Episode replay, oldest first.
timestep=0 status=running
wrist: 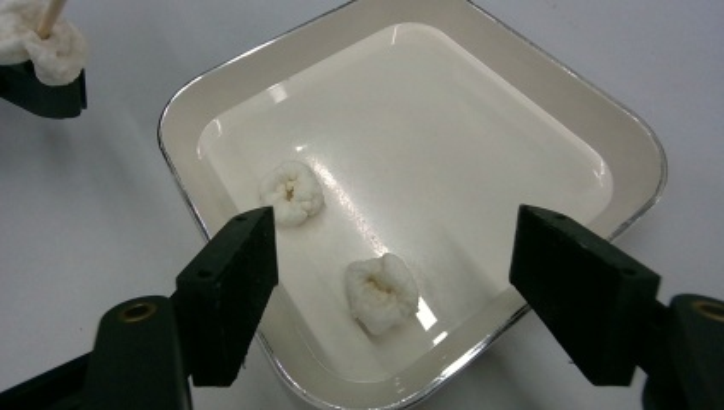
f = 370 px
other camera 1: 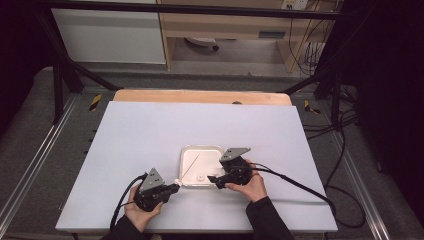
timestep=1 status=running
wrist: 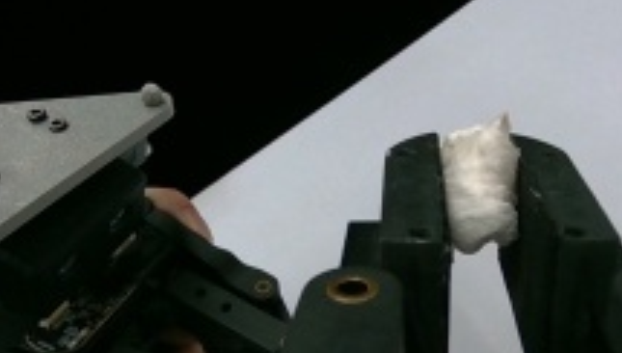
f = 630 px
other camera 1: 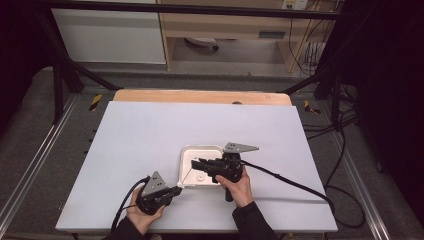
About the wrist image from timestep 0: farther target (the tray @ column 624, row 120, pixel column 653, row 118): Pixel column 653, row 118.
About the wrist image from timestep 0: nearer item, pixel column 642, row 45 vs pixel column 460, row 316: Pixel column 460, row 316.
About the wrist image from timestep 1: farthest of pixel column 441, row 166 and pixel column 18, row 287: Pixel column 18, row 287.
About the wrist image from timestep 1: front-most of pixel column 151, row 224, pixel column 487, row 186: Pixel column 487, row 186.
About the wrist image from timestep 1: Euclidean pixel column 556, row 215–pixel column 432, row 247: 0.7 inches.
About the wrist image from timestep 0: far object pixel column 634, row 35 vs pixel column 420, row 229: Pixel column 634, row 35.
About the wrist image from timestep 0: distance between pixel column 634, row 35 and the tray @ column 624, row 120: 3.1 inches.
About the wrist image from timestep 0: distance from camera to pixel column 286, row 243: 5.4 inches.
